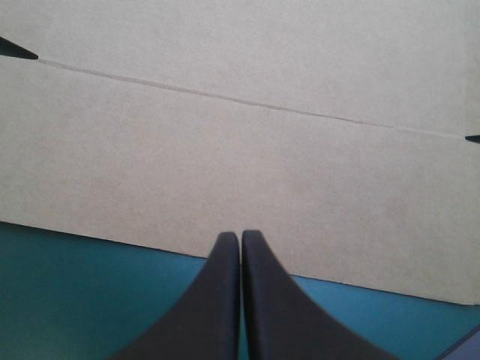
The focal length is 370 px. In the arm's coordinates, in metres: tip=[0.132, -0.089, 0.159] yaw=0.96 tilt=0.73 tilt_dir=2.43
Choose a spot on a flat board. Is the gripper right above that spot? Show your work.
Flat board: at (241, 151)
Going straight down, the gripper lands at: (227, 277)
Error right in the image ≈ 0.010 m
Error up in the image ≈ 0.074 m
Image right, in the arm's axes = (cos(yaw), sin(yaw)) = (cos(0.96), sin(0.96)) = (0.574, 0.819)
Image up, in the arm's axes = (-sin(yaw), cos(yaw)) = (-0.819, 0.574)
Move = error right * image right + error up * image up = 0.010 * (0.574, 0.819) + 0.074 * (-0.819, 0.574) = (-0.055, 0.051) m
Target = tip + move = (0.132, -0.089) + (-0.055, 0.051) = (0.077, -0.038) m
Distance to move = sqrt((-0.055)^2 + 0.051^2) = 0.075 m
Lined up (within 0.02 m)? 0.075 >= 0.02, so no
